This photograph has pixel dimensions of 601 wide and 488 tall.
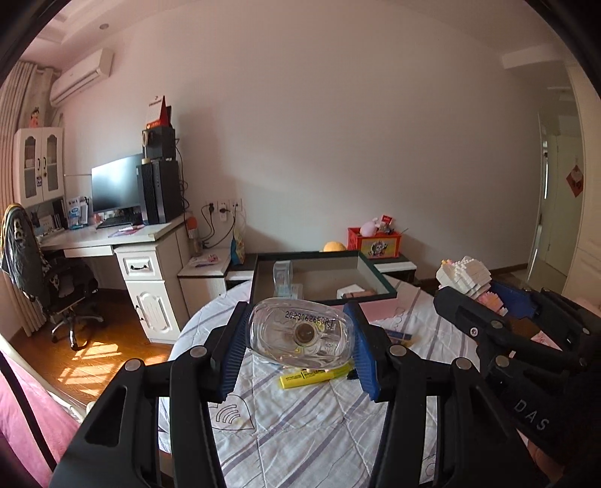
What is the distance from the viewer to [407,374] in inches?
2.53

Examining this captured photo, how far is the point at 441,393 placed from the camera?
0.199 feet

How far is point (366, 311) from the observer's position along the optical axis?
1.311ft

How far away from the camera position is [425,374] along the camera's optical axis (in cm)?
6.3

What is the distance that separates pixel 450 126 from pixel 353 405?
2018 millimetres

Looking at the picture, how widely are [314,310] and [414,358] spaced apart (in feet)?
0.19

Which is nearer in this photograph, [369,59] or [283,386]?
[283,386]

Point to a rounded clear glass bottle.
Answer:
[301, 340]

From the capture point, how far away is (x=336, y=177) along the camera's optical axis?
146.4cm

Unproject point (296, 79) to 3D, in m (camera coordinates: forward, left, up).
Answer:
(1.234, -0.006, 1.112)

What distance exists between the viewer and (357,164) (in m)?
1.44

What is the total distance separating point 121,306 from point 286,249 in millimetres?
1499

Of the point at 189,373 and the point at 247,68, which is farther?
the point at 247,68

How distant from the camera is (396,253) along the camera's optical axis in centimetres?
143.9

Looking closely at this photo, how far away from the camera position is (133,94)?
112.9 centimetres

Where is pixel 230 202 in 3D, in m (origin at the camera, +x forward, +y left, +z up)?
(1.463, 0.426, 0.298)

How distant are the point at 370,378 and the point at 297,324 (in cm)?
4.8

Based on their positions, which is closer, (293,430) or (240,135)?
(293,430)
